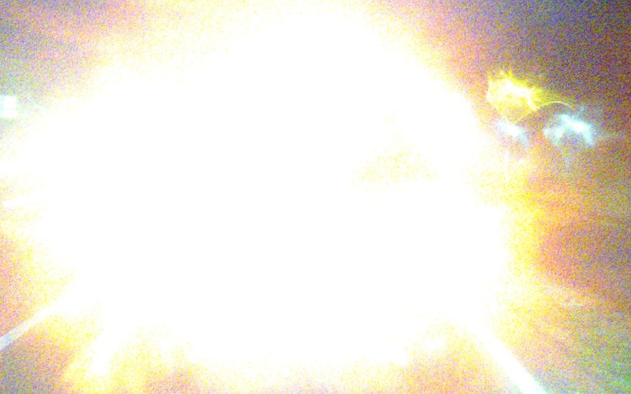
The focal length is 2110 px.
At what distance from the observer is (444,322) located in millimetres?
11093

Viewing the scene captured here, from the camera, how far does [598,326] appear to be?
1575 centimetres

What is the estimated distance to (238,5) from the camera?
36.6ft

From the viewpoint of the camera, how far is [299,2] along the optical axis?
36.5 feet

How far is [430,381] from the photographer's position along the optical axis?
11.2 meters

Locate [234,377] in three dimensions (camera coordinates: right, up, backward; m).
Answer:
(-0.43, -0.95, -11.18)

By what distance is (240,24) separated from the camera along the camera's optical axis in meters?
11.0

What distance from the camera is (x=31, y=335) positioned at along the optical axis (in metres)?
16.0

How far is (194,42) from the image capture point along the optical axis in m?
11.1

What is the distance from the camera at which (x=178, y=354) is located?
11192 millimetres
